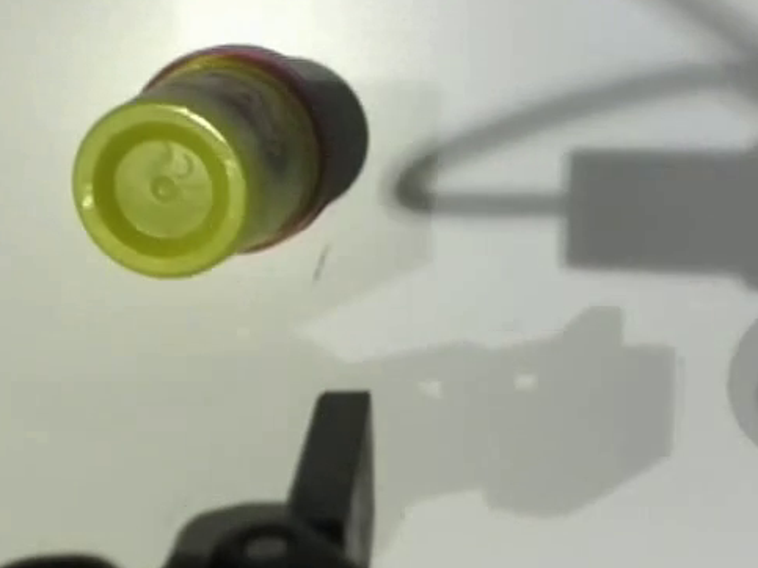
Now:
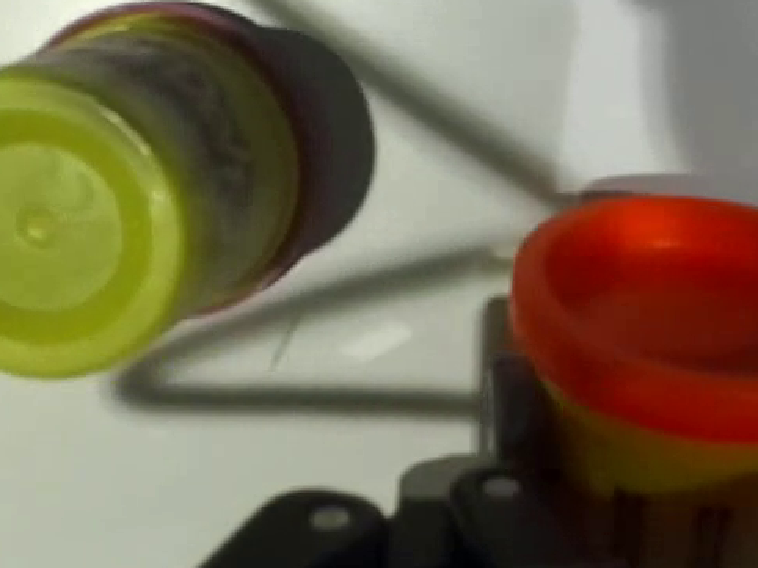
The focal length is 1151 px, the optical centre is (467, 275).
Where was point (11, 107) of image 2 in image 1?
[143, 120]
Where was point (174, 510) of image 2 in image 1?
[262, 388]
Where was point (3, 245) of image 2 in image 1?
[144, 202]
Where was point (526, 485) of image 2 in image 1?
on the gripper
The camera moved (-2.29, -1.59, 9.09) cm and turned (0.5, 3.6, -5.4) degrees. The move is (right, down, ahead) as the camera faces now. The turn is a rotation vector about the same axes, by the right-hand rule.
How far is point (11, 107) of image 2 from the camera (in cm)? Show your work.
In image 1: (143, 120)
Lens distortion: small
Without the rotation = (143, 120) rotated by (-0.5, -3.6, 5.4) degrees = (80, 93)
Shift in x = 80 − 11 = 69 px
Pixels from centre = 80 − 467 = -387 px
Depth = (focal length × move right − pixels from centre × move ahead) / shift = (1151 × (-2.29) − (-387) × 9.09) / 69 = (-2635.79 − (-3517.83)) / 69 = 882.04 / 69 = 12.8 cm
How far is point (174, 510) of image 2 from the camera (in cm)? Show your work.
In image 1: (262, 388)
Lens distortion: small
Without the rotation = (262, 388) rotated by (-0.5, -3.6, 5.4) degrees = (176, 376)
Shift in y = 376 − 510 = -134 px
Pixels from centre = 376 − 275 = 101 px
Depth = (focal length × move down − pixels from centre × move ahead) / shift = (1151 × (-1.59) − 101 × 9.09) / (-134) = (-1830.09 − 918.09) / (-134) = -2748.18 / (-134) = 20.5 cm
